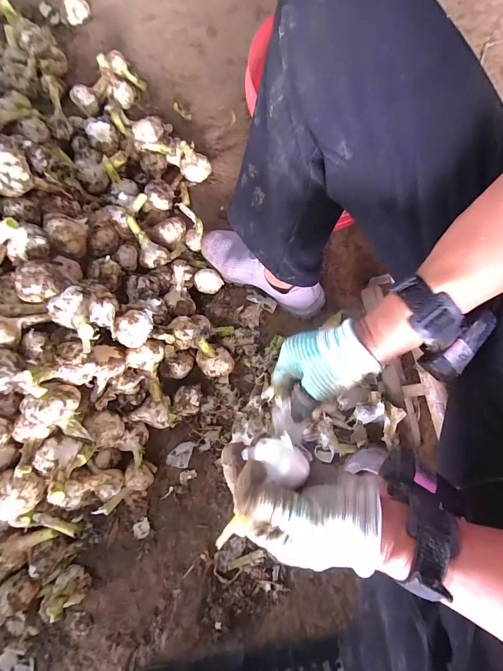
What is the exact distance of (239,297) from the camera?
630 mm

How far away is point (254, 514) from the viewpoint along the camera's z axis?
0.721 ft

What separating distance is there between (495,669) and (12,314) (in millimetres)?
585

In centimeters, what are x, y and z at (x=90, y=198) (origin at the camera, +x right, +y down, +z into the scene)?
(-29.2, -25.3, 65.7)

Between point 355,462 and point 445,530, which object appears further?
point 355,462

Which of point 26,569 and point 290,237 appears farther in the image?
point 26,569

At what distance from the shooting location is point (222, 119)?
757 millimetres

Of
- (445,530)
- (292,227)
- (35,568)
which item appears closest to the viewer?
(445,530)

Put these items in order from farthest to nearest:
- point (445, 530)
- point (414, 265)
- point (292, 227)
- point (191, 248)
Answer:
1. point (191, 248)
2. point (292, 227)
3. point (414, 265)
4. point (445, 530)

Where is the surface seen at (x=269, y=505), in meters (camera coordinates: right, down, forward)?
(0.015, 0.119, 0.222)

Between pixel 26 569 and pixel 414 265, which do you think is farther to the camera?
pixel 26 569

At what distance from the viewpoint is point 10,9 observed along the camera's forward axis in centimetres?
75.6

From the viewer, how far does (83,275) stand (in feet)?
1.74

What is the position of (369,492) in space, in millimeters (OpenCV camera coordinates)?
(90, 118, 231)

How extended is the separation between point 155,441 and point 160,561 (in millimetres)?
180

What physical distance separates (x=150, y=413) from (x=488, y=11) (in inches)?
46.02

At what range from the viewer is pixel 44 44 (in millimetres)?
730

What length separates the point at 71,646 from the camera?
50.2 cm

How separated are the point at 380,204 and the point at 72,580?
0.63 metres

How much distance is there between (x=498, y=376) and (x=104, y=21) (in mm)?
1088

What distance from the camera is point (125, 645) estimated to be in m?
0.49

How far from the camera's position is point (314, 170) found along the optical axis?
34.0 cm

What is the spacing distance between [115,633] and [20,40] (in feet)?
3.71
